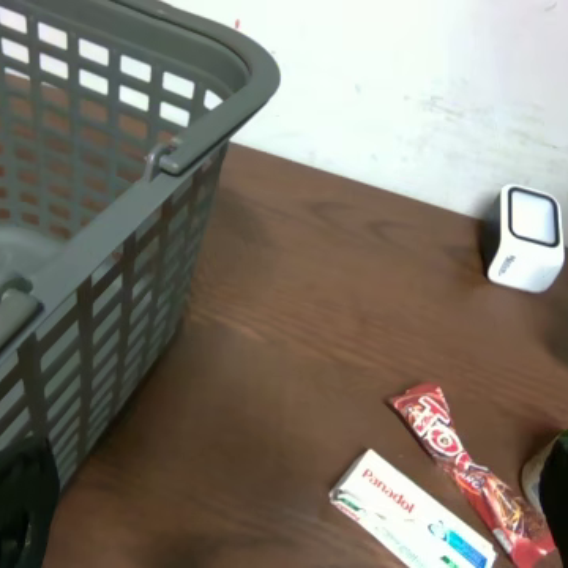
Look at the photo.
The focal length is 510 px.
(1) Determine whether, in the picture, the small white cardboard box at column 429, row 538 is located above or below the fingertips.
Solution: below
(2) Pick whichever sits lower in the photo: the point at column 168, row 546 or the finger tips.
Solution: the point at column 168, row 546
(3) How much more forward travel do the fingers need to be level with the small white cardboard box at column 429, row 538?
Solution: approx. 19.7 centimetres
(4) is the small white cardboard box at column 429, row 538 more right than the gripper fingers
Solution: yes
